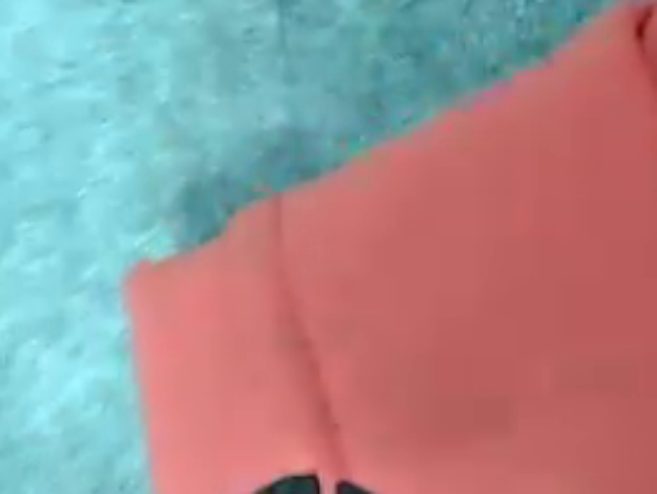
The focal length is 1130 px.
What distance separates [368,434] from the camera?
0.161 m

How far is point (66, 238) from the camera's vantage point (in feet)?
0.603

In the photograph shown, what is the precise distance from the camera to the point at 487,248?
6.55 inches

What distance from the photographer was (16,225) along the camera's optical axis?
0.186 meters

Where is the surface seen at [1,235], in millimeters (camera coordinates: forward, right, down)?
(186, -52, -2)

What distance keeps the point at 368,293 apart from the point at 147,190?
41 mm

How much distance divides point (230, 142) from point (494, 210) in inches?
1.66

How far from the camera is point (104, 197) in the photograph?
182 mm

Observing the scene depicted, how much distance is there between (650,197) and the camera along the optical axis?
16.2 centimetres

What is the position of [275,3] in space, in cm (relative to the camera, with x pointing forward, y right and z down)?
(17.5, -0.8, -3.7)

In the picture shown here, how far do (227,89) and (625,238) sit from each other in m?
0.064

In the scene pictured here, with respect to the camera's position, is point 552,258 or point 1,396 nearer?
point 552,258

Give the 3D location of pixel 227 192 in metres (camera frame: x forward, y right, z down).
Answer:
(0.177, -0.016, -0.008)

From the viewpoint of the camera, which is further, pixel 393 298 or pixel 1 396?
pixel 1 396

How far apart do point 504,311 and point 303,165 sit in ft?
0.125

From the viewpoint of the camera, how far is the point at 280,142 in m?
0.175

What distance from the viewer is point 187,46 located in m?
0.178

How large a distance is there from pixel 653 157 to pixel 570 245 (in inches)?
0.68

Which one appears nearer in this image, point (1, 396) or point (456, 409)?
point (456, 409)

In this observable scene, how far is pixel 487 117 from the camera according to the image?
0.166m
